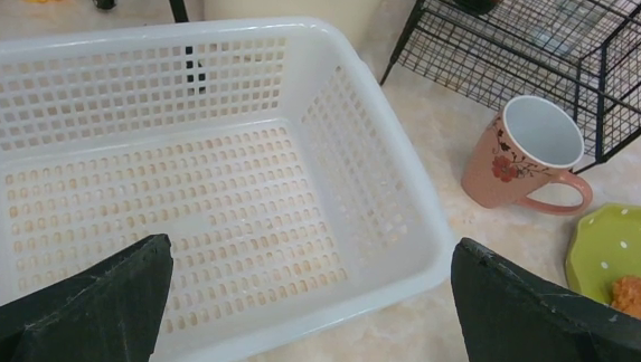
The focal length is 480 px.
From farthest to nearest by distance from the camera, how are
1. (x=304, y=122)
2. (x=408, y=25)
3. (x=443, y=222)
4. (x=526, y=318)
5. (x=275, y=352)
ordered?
1. (x=408, y=25)
2. (x=304, y=122)
3. (x=275, y=352)
4. (x=443, y=222)
5. (x=526, y=318)

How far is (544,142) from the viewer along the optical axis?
466 mm

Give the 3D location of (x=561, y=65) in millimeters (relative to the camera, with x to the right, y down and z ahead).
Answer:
(324, -156, 660)

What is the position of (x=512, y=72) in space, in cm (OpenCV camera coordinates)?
(24.9, -14.1, 63.4)

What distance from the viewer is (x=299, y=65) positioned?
1.485ft

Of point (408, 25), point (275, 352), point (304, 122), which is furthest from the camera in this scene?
point (408, 25)

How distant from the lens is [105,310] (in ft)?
0.326

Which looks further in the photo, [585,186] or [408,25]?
[408,25]

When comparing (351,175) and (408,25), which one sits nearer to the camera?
(351,175)

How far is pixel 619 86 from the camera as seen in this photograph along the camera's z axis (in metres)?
0.631

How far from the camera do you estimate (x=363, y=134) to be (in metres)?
0.410

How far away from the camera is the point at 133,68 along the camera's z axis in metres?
0.387

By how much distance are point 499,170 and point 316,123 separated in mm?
176

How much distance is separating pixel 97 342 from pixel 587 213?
56.2 cm

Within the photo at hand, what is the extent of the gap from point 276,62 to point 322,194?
5.13 inches

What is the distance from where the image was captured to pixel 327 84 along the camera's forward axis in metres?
0.442

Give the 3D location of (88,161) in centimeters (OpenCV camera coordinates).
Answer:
(-20.5, -1.7, 42.0)

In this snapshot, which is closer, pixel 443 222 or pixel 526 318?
pixel 526 318

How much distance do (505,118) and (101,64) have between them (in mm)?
343

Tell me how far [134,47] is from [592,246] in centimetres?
48.1

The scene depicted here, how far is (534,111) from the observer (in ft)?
1.528

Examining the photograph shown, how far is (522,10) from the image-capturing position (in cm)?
70.6

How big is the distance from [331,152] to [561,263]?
10.48 inches
